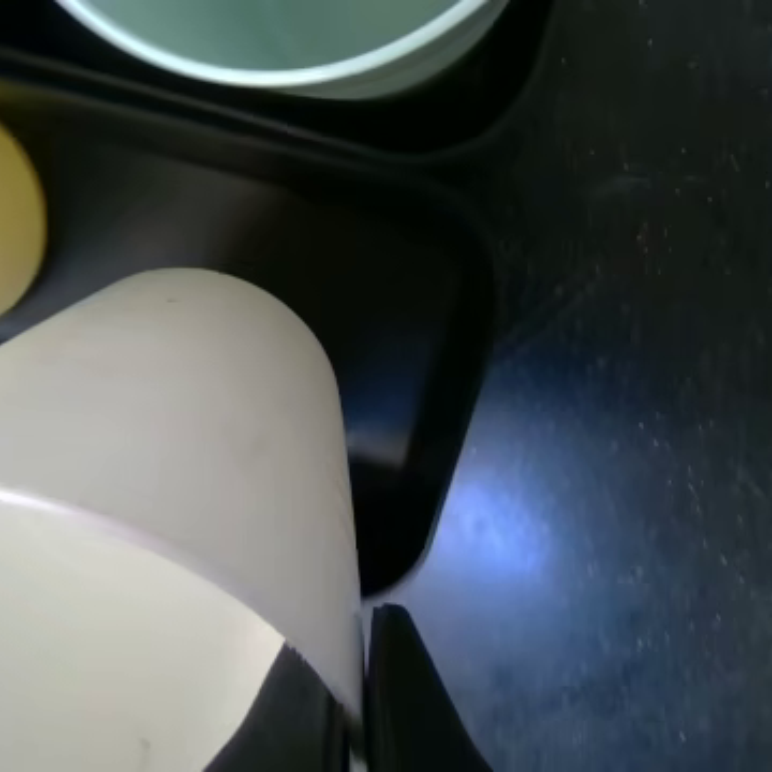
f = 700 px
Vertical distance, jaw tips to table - 8.2 centimeters.
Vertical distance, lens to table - 16.6 centimeters.
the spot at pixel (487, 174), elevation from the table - 0.0 centimeters.
